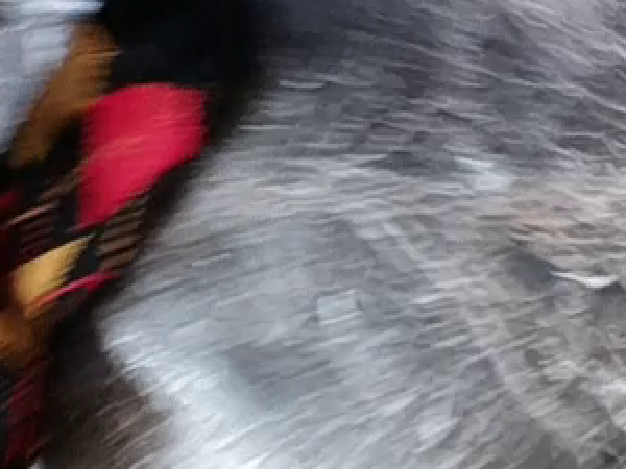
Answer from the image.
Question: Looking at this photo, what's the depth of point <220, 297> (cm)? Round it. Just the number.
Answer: 16

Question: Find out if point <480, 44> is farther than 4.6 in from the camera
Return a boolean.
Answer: True

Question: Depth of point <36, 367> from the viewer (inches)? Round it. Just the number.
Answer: 7

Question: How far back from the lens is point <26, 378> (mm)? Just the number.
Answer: 157

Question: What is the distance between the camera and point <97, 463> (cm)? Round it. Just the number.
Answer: 16

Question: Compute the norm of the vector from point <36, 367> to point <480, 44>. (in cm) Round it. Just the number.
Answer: 13

